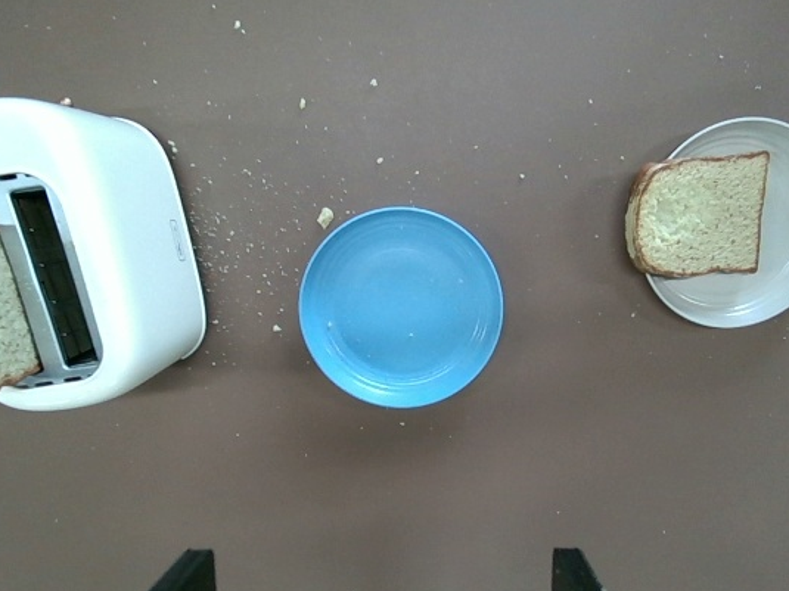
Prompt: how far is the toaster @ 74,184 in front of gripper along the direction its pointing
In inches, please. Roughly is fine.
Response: About 9 inches.

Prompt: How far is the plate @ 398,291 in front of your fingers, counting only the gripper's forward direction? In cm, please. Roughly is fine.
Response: 41 centimeters from the fingertips.

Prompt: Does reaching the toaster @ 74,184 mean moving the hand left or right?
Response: Hmm, left.

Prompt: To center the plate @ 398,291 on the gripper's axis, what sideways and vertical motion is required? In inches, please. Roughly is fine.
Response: It's 1 inch left and 3 inches up in the gripper's frame.

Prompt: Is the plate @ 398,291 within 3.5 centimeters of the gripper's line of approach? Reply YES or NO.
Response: NO

